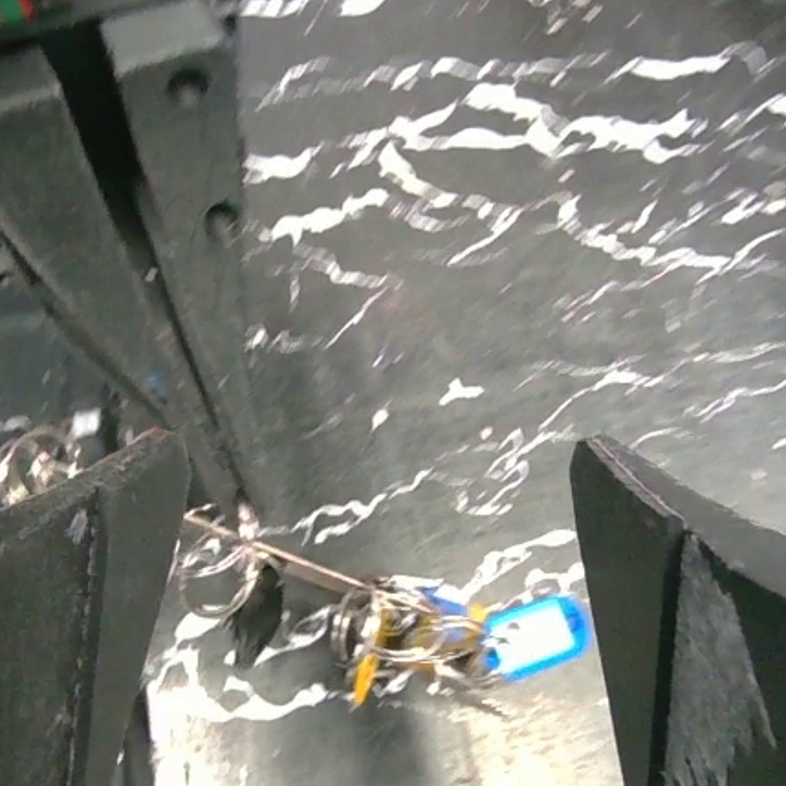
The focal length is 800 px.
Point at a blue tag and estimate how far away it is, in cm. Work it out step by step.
Location: (537, 633)
Opposite edges: (524, 603), (545, 667)
Size in the image = sqrt((545 - 524)^2 + (667 - 603)^2) = 67 px
True size: about 2.3 cm
Distance = focal length * true size / size in the image = 800 * 2.3 / 67 = 27.5 cm
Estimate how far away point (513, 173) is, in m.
0.38
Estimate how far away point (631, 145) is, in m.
0.39
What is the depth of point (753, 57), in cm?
42.0
